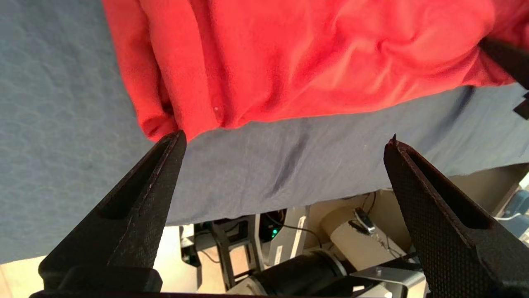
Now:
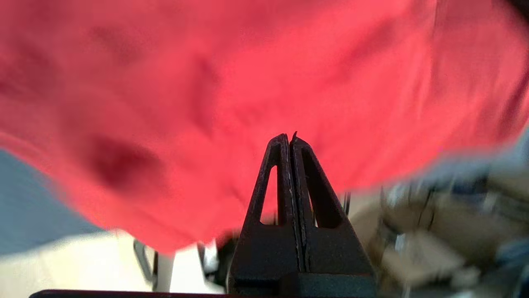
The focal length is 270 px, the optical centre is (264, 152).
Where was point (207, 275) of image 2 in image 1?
[183, 255]
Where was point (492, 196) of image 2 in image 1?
hidden
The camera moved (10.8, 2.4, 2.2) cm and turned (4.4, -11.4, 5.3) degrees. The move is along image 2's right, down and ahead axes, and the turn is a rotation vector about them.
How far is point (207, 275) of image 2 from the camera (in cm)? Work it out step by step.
Match in image 1: (183, 255)
Lens distortion: small
With the camera's turn undone = (183, 255) rotated by (-4.4, 11.4, -5.3) degrees = (248, 280)
Parallax in x = 248 - 207 = 41 px
Pixels from centre = 248 - 264 = -16 px
Depth = (focal length × move right - pixels from centre × move ahead) / parallax = (270 × 10.8 - (-16) × 2.2) / 41 = (2916 - (-35.2)) / 41 = 2951.2 / 41 = 72.0 cm
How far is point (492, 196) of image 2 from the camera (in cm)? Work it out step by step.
Match in image 1: hidden, so can't triangulate
Estimated depth ≈ 113.5 cm
